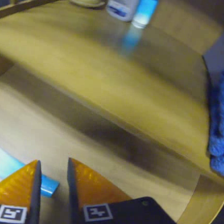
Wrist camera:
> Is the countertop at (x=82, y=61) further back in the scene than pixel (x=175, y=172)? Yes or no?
no
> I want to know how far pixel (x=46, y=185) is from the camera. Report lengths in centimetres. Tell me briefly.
Pixel (x=46, y=185) has a depth from the camera of 20.1cm.
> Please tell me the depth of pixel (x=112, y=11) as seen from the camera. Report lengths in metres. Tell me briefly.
Along the camera's viewing axis, pixel (x=112, y=11) is 0.323m out.
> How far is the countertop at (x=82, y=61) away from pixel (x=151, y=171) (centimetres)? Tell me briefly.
Pixel (x=151, y=171) lies at a distance from the countertop at (x=82, y=61) of about 24.0cm.
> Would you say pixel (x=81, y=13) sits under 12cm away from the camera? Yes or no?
no
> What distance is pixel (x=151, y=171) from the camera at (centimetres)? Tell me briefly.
In this image, the depth of pixel (x=151, y=171) is roughly 28.5cm.
